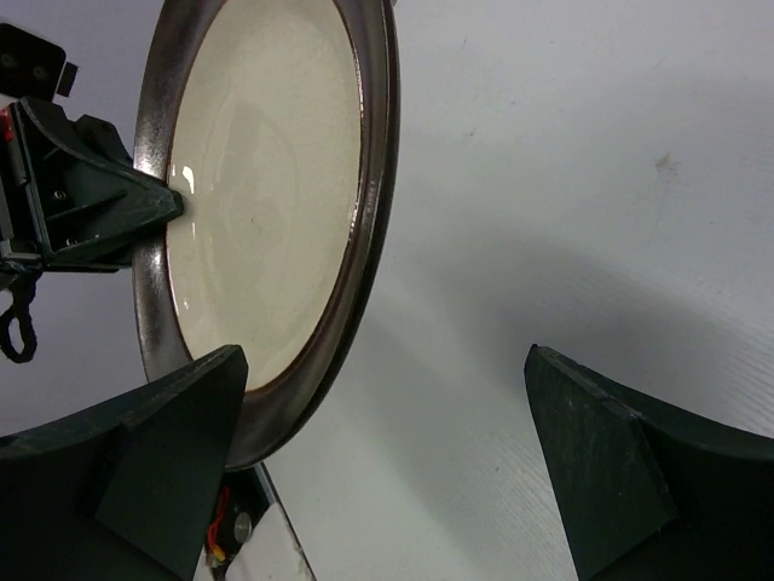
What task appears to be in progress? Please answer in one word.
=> Handover
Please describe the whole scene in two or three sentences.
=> A dish with a cream centre and a glossy dark rim is tilted upright, with a black mechanical gripper touching its rim at the left. Two dark fingers of the gripper nearest the camera extend into view from the lower corners. Behind them is a plain, pale surface with soft shadows and a few small marks, and some coloured wires are visible near the bottom left.
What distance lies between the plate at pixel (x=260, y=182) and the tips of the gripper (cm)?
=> ~9.4 cm
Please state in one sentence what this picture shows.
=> The picture shows a cream-coloured plate with a dark brown rim held on its edge by a black gripper above a pale surface, with another set of black gripper fingers in the foreground.
